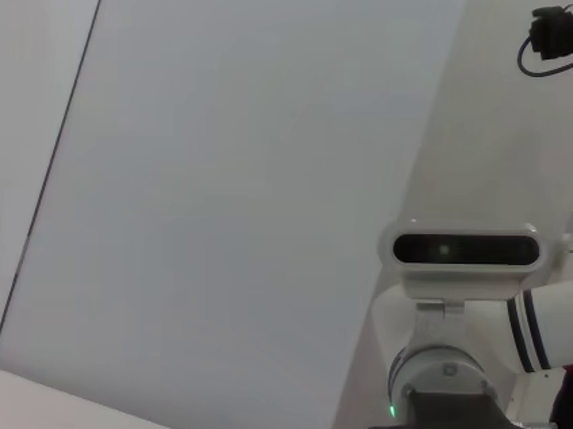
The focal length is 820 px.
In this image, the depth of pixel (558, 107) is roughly 190.6 cm.
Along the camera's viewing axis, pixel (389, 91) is 92.6 cm out.
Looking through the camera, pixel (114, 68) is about 91.8 cm away.
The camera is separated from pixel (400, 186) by 93.7 cm.
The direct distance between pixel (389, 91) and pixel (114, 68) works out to 30.5 cm.
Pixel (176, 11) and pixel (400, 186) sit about 31.5 cm from each other.
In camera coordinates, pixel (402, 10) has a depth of 92.3 cm.
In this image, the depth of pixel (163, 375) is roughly 96.2 cm.
